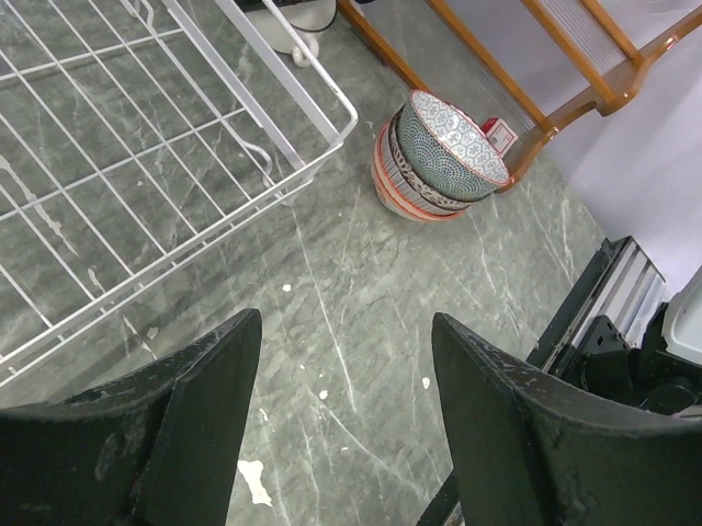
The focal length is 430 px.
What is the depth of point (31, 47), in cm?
33.7
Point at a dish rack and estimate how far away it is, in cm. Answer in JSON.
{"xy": [91, 199], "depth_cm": 32.1}
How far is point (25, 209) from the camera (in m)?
0.298
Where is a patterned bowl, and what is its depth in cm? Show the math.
Location: (446, 148)
Edges: (409, 97), (482, 197)
Size in the image = sqrt((482 - 409)^2 + (197 - 97)^2) = 124 px
True size ≈ 10.3 cm
Distance from the camera = focal length * true size / size in the image = 430 * 10.3 / 124 = 35.7 cm
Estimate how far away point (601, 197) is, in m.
0.677
